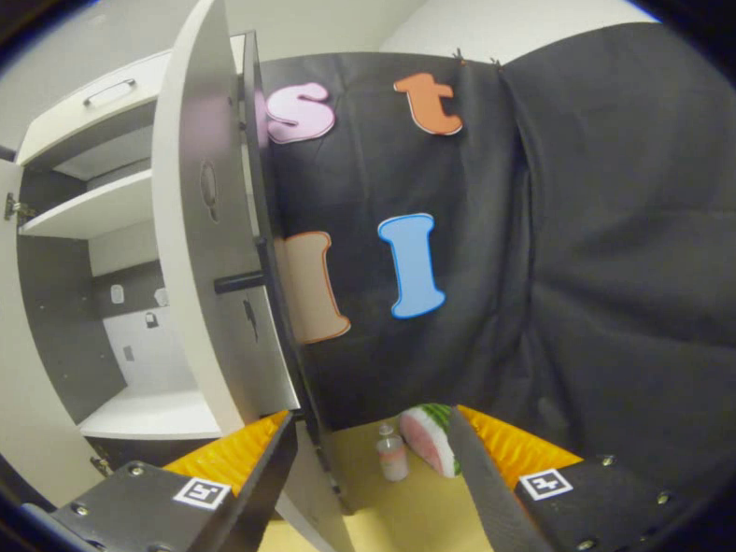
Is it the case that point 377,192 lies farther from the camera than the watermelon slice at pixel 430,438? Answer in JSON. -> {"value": true}
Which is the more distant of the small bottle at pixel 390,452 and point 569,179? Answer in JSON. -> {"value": "point 569,179"}
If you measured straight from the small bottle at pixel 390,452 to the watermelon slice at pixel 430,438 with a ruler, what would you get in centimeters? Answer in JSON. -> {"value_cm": 7}
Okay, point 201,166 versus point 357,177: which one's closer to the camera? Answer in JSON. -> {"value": "point 201,166"}
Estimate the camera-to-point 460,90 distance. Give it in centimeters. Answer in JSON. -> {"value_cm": 59}
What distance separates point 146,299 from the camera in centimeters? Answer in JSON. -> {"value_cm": 43}
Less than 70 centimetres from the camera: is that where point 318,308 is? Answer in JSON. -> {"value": true}
